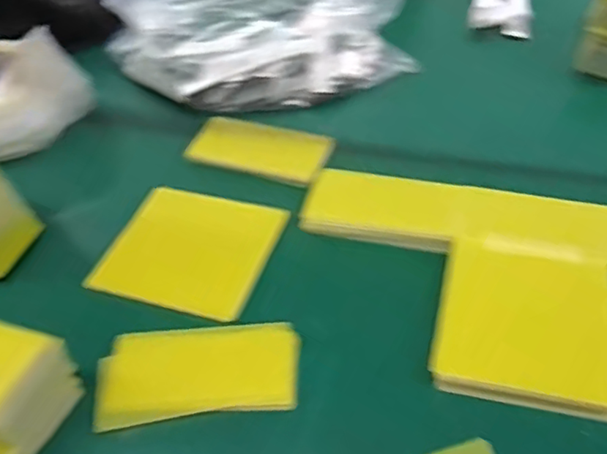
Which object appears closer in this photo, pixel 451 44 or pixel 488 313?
pixel 488 313

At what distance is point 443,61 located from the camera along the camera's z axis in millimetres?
791

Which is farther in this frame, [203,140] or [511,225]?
[203,140]

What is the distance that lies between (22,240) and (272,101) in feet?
1.031

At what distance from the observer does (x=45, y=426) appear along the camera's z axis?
1.438 feet

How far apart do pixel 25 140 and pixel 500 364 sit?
54.6 cm

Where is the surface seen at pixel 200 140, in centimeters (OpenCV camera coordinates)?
(-11.2, -9.6, 68.1)

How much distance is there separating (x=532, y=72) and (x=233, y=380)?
568mm

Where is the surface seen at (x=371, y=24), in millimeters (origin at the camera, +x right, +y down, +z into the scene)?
(85, -243, 726)

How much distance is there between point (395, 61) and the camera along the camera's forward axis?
730mm

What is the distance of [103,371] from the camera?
1.560 feet

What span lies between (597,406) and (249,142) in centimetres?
47.6

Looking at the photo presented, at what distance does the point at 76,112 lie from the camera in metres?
0.715

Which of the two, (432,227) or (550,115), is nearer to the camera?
(432,227)

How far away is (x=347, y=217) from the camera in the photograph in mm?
575

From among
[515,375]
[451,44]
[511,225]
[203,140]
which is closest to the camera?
[515,375]

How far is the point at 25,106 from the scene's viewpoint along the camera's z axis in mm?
668

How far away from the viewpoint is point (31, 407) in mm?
422

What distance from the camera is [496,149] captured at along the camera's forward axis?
758mm

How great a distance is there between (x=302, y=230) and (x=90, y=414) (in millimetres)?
246

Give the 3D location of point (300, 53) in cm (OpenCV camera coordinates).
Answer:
(0.0, -20.7, 72.7)

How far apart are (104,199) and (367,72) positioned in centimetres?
33.8

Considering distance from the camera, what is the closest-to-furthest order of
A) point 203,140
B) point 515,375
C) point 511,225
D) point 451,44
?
point 515,375 → point 511,225 → point 203,140 → point 451,44
